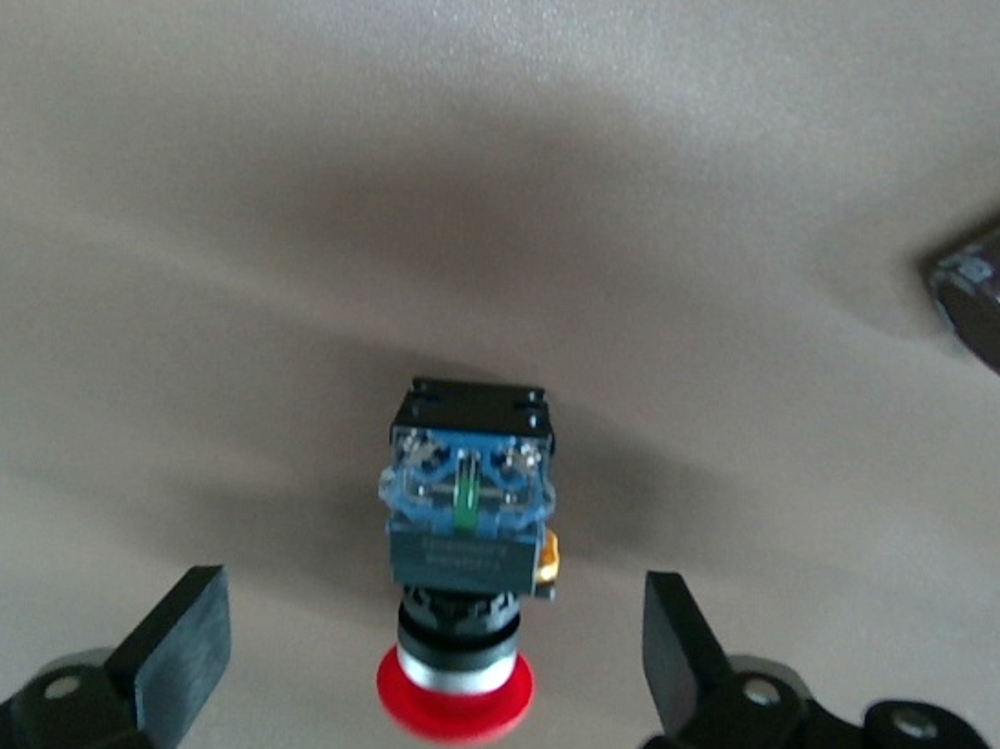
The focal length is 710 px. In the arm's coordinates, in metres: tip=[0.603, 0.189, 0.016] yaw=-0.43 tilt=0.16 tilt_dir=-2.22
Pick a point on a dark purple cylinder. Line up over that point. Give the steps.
Dark purple cylinder: pixel (999, 289)
Where the gripper would land: (442, 587)
Gap right in the image ≈ 0.112 m
Gap up in the image ≈ 0.071 m
Image right, in the arm's axes = (cos(yaw), sin(yaw)) = (cos(-0.43), sin(-0.43)) = (0.909, -0.417)
Image up, in the arm's axes = (-sin(yaw), cos(yaw)) = (0.417, 0.909)
Move = gap right × image right + gap up × image up = 0.112 × (0.909, -0.417) + 0.071 × (0.417, 0.909) = (0.131, 0.018) m
Goal = tip + move = (0.603, 0.189) + (0.131, 0.018) = (0.734, 0.207) m
Distance to move = √(0.131² + 0.018²) = 0.132 m
Lined up before moving (within 0.02 m)? 0.132 ≥ 0.02, so no
